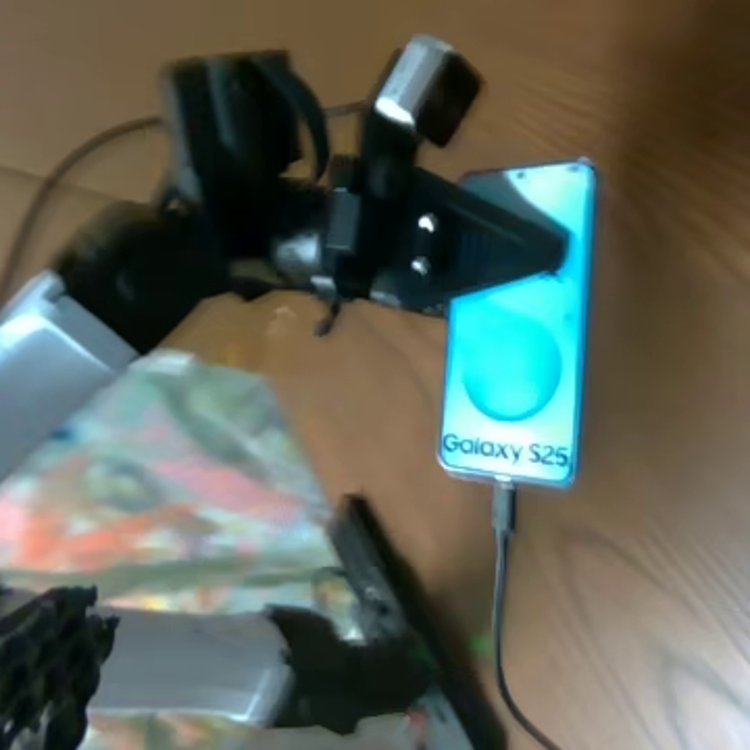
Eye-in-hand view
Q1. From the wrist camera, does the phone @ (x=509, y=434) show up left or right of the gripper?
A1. Right, no doubt.

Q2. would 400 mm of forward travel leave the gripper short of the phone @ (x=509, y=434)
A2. no

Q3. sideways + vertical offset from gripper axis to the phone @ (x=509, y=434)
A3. You'd move 46 mm to the right and 80 mm down.

